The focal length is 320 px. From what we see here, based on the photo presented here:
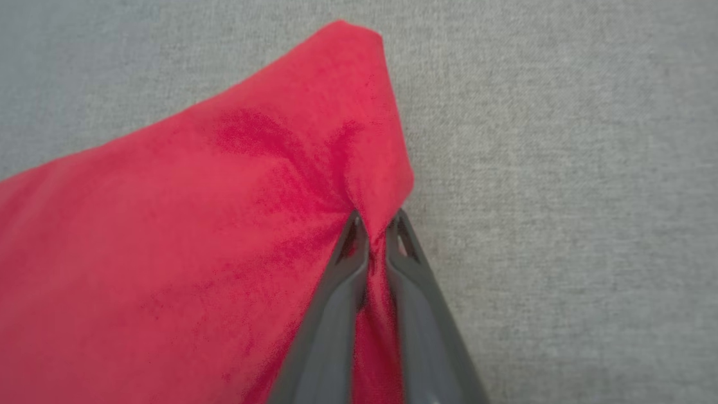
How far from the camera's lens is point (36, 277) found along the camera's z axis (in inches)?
5.24

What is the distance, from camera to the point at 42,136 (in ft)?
0.496

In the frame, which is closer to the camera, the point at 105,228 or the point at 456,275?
the point at 456,275

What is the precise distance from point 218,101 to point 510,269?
12.9 centimetres

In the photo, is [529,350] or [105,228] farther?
[105,228]

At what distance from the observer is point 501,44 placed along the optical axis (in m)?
0.126

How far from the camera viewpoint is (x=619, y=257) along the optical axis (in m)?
0.104

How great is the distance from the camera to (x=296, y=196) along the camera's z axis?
0.124m

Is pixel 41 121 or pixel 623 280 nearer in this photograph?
pixel 623 280

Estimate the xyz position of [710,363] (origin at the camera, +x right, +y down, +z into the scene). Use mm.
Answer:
(112, 52, 94)

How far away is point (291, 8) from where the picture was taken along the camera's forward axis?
0.480 ft

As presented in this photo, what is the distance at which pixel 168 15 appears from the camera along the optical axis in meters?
0.158

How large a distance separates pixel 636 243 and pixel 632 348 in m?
0.034

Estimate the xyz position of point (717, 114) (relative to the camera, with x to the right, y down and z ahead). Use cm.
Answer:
(13.6, -3.3, 11.0)

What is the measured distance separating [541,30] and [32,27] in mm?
276

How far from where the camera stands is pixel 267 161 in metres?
0.127

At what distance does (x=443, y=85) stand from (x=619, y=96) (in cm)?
6.7
